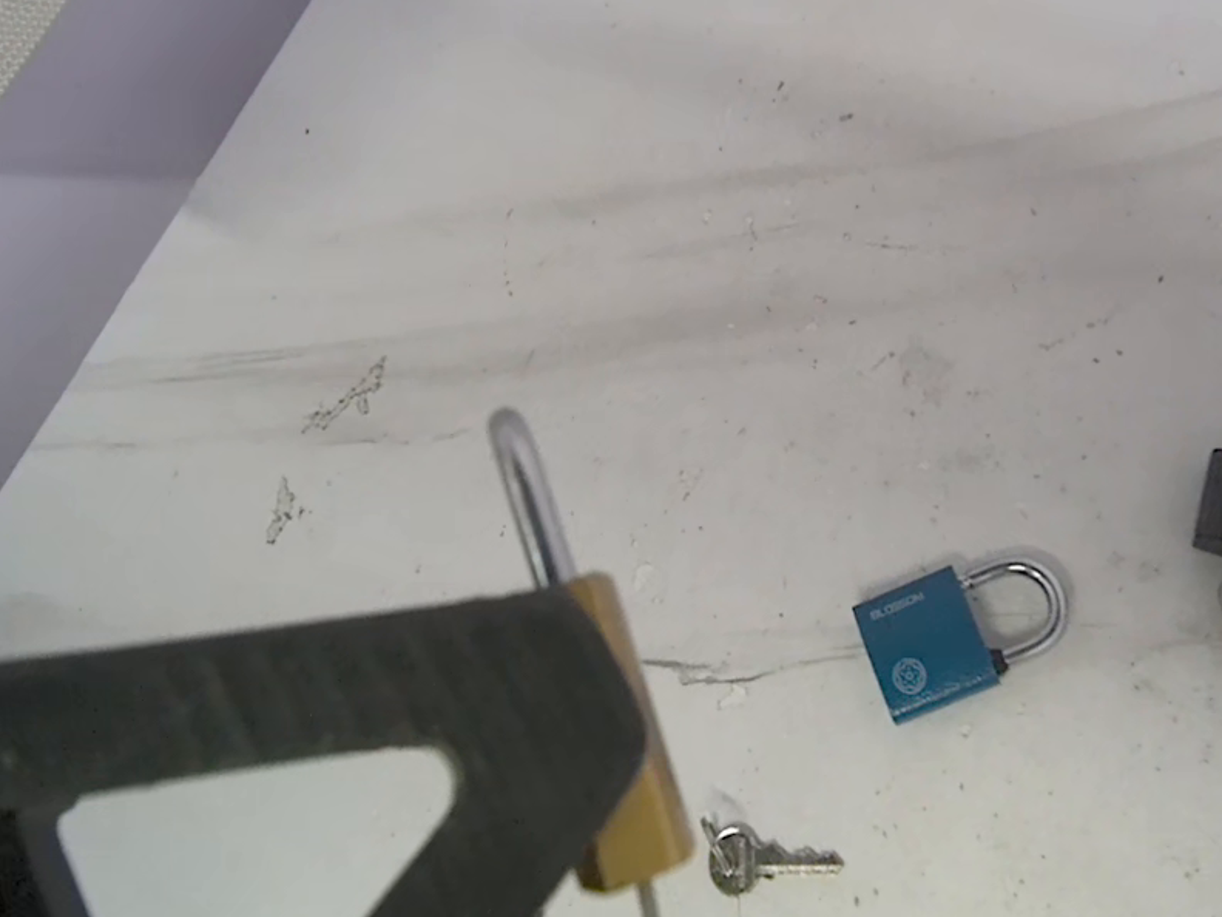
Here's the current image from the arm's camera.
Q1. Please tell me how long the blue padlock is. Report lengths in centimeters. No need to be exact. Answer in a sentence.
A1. A ruler laid along the blue padlock would read about 6 cm.

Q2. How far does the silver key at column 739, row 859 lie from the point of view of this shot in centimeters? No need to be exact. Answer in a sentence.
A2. The z-distance from the camera to the silver key at column 739, row 859 is 33 cm.

